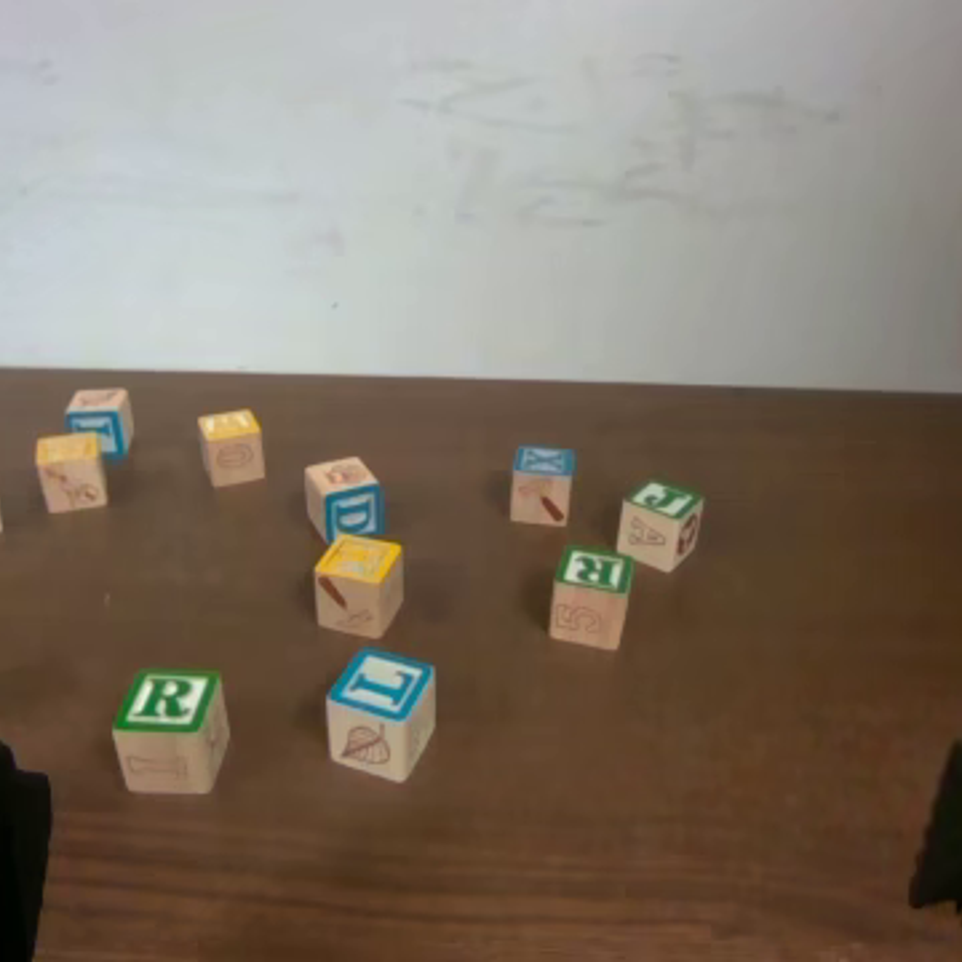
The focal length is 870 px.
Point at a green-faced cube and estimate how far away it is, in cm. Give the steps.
Pixel: (172, 720)
Edges: (171, 672), (171, 792)
Size in pixels = 792 - 672 = 120 px
True size ≈ 4.2 cm
Depth = focal length × true size / size in pixels = 870 × 4.2 / 120 = 30.4 cm
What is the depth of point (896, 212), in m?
0.583
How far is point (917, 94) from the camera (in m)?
0.547
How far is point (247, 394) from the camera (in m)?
0.613
